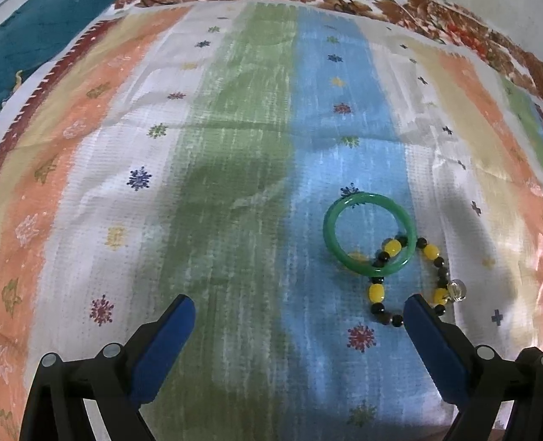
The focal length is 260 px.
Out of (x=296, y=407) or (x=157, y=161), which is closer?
(x=296, y=407)

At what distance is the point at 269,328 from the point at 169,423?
0.098 m

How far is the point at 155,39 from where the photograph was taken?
31.7 centimetres

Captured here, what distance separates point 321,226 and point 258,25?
1.182 feet

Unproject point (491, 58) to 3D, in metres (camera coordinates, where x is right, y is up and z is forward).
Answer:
(0.603, 0.475, 0.425)

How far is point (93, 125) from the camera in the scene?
232 mm

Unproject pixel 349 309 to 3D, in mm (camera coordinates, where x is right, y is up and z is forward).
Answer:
(55, -63, 171)

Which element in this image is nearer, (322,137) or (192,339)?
(192,339)

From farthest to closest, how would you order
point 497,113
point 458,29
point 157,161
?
point 458,29 → point 497,113 → point 157,161

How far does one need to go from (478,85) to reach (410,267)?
19.09 inches

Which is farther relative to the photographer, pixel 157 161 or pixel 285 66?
pixel 285 66

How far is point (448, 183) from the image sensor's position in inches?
8.64

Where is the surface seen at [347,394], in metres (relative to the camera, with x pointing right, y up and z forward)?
(0.048, -0.117, 0.141)

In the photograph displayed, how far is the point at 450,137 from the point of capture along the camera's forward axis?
9.97 inches

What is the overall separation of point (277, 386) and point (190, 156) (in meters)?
0.195

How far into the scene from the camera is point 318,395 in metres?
0.141

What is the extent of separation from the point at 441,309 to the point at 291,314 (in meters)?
0.120

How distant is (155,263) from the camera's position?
173 millimetres

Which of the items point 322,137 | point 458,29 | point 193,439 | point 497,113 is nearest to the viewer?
point 193,439

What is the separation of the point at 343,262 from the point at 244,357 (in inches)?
3.82

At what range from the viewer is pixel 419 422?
12.8 centimetres

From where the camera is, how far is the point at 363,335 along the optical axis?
6.38 inches

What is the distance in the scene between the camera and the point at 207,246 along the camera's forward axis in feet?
0.604
